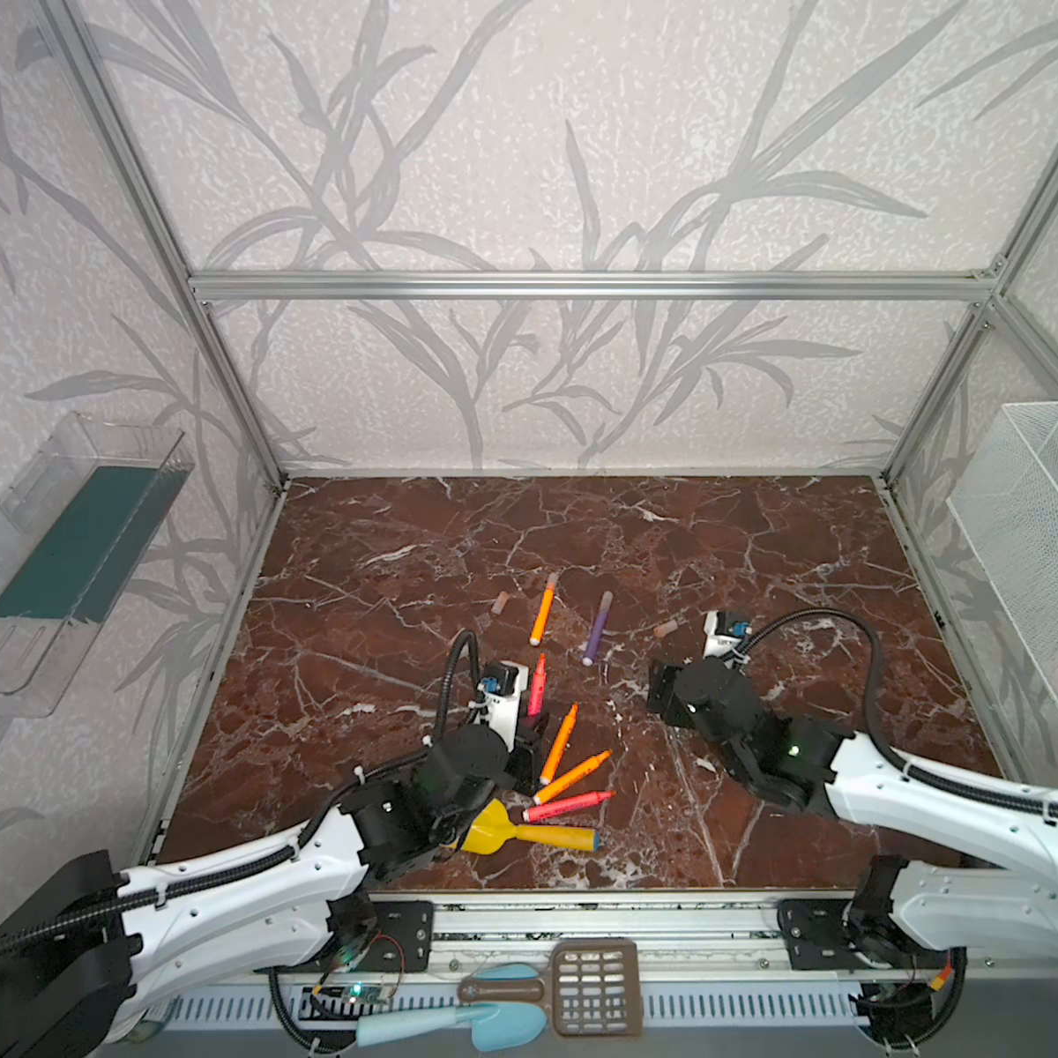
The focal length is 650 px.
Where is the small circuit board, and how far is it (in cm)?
(362, 991), 71.8 cm
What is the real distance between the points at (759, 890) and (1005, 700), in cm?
50.9
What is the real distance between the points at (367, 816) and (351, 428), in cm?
78.6
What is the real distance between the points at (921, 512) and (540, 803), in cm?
88.3
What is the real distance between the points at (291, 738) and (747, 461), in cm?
93.1
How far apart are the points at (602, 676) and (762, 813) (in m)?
0.279
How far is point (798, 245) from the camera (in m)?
0.946
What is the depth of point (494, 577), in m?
1.093
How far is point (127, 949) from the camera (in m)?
0.427
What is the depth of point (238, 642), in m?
1.017
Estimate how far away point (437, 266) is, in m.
0.968
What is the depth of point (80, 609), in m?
0.602
